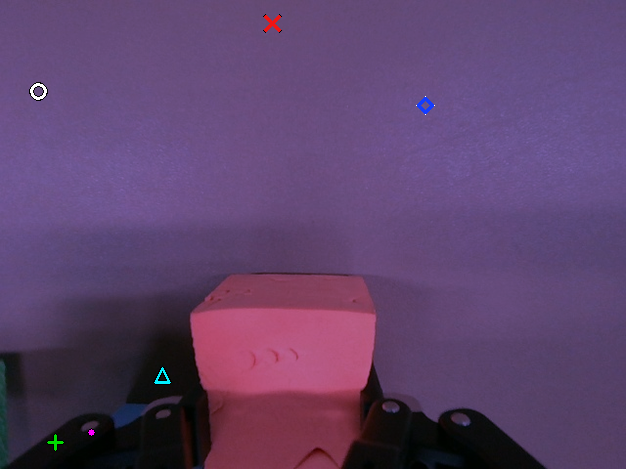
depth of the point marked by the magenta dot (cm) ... 10.2
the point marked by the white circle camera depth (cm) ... 18.8
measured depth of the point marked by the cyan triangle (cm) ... 19.7
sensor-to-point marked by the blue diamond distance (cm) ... 17.9
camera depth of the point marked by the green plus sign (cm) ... 9.9
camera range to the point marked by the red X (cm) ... 18.0
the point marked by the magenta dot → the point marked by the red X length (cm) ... 17.8
